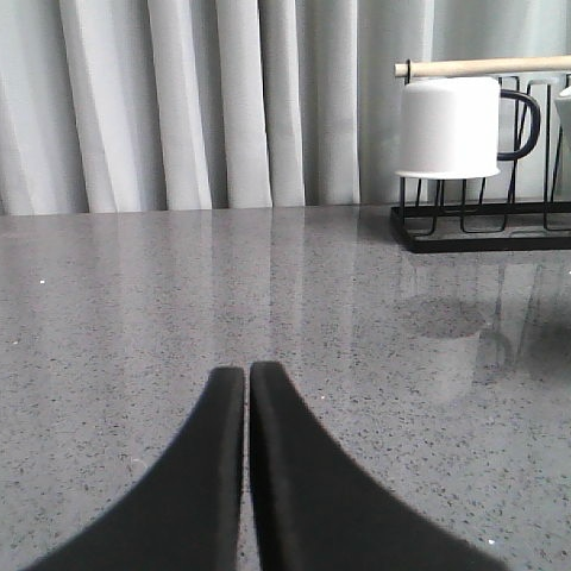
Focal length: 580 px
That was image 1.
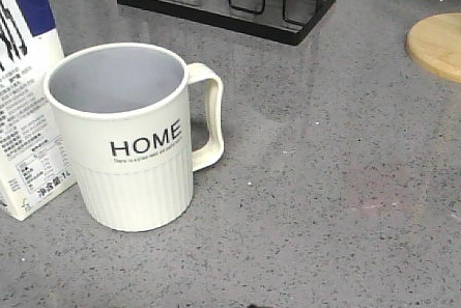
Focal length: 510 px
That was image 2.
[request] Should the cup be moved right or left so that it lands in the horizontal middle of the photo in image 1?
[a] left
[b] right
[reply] a
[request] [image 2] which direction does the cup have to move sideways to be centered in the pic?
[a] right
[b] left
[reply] a
